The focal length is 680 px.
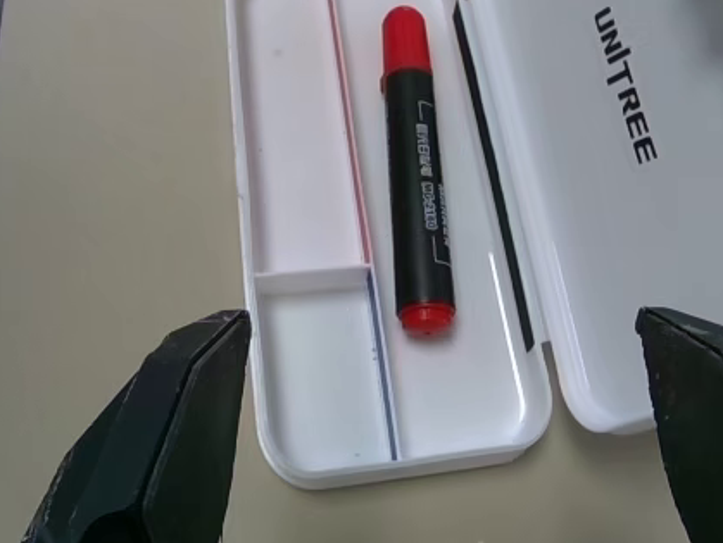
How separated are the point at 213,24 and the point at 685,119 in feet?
0.588

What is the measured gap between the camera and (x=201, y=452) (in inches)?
3.84

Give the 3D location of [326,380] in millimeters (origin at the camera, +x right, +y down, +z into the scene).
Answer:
(-11, 34, 213)

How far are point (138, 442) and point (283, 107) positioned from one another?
186 millimetres

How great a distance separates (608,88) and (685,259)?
59 millimetres

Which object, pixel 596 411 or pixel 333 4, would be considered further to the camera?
pixel 333 4

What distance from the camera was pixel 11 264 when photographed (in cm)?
22.4

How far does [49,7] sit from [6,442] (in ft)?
0.534

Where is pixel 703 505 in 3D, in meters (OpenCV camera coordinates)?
(0.051, 0.035, 0.097)

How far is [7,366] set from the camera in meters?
0.211

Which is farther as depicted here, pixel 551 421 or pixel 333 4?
pixel 333 4

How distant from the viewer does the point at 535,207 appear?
0.748 feet

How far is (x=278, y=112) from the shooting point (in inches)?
9.93

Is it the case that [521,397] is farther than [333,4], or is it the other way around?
[333,4]

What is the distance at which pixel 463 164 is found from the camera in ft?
0.811

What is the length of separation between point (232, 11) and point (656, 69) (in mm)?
155

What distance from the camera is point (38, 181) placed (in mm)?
236

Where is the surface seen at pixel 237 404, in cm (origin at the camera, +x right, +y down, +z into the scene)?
(-2.1, 2.3, 11.8)

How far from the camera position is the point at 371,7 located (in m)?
0.276

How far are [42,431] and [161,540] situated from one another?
14.3 centimetres

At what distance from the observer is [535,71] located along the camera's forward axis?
0.233 m
